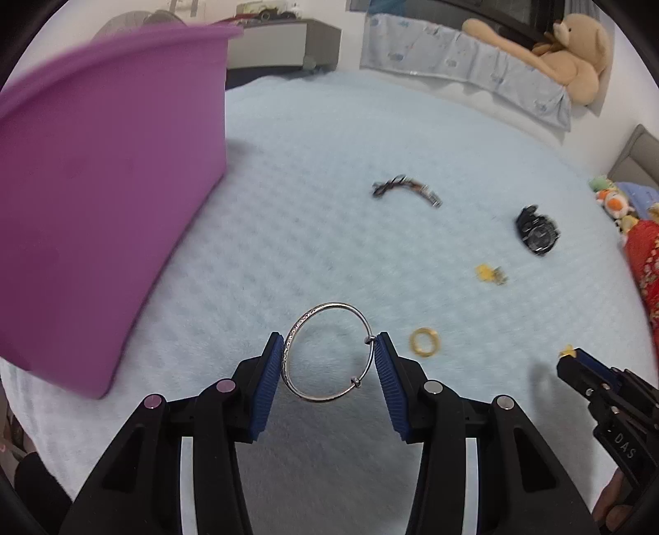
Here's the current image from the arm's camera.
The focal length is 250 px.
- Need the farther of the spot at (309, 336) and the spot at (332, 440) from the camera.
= spot at (309, 336)
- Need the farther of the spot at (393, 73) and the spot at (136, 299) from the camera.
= spot at (393, 73)
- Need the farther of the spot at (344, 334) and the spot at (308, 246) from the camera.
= spot at (308, 246)
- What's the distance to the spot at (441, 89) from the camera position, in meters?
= 0.875
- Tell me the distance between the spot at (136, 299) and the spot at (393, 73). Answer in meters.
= 1.313
